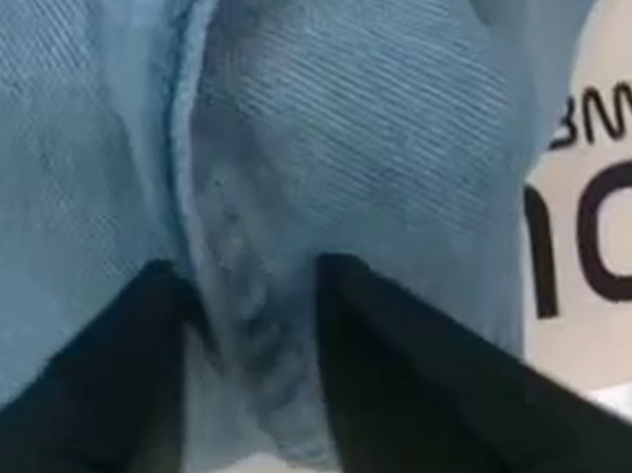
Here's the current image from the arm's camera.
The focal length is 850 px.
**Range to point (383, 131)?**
roughly 10.9 centimetres

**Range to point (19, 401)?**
roughly 6.5 centimetres

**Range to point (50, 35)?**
roughly 11.9 centimetres

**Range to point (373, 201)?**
roughly 11.1 centimetres

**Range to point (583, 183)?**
roughly 18.9 centimetres

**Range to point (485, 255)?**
roughly 12.2 centimetres

